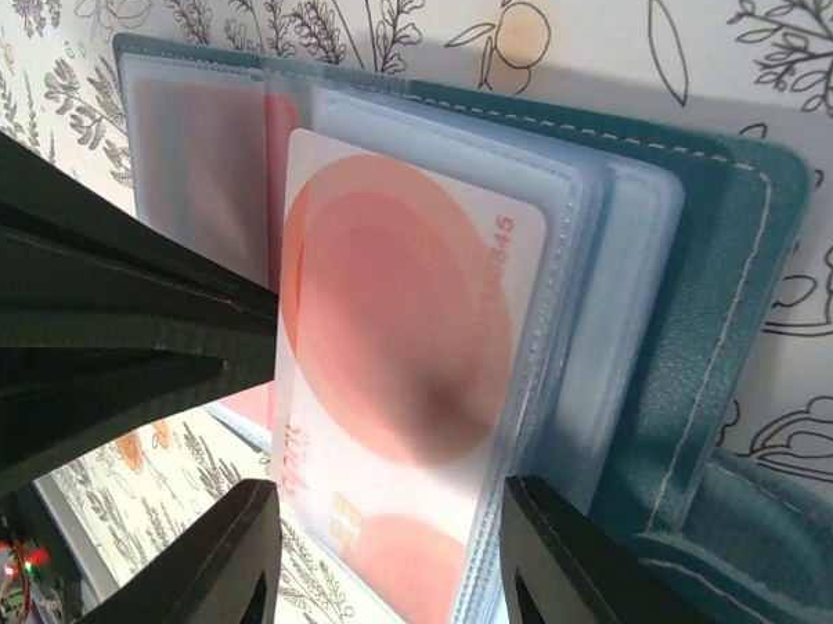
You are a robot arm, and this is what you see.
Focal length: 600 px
Input: Measure the gap from the fingertips to the card holder @ (x=817, y=581).
Output: From the fingertips, the distance to the card holder @ (x=817, y=581) comes to 5.8 centimeters.
